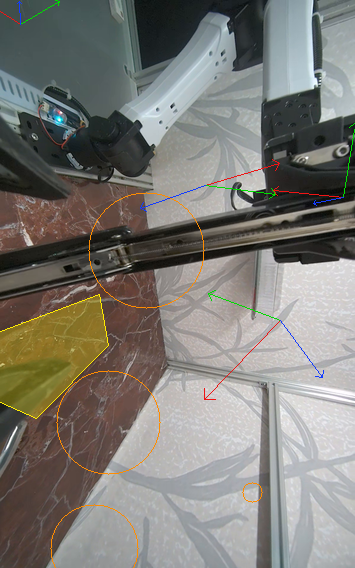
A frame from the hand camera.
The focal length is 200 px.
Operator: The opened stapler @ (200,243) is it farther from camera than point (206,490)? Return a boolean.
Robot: False
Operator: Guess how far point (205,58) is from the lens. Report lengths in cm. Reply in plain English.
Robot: Looks like 30.8 centimeters.
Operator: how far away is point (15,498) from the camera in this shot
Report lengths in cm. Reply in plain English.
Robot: The camera is 32.6 centimeters from point (15,498).
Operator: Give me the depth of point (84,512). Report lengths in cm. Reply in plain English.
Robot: It's 46.4 centimeters away.
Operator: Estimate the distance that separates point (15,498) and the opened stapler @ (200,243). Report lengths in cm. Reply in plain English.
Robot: Just about 50.6 centimeters.
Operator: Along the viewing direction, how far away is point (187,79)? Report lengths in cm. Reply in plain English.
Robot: That's 31.6 centimeters.
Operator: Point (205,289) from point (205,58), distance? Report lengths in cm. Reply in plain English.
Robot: I get 59.2 centimeters.
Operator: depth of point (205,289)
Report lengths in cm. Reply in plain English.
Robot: I'd estimate 75.3 centimeters.
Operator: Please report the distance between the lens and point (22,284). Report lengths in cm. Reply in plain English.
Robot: It's roughly 13.3 centimeters from the lens.
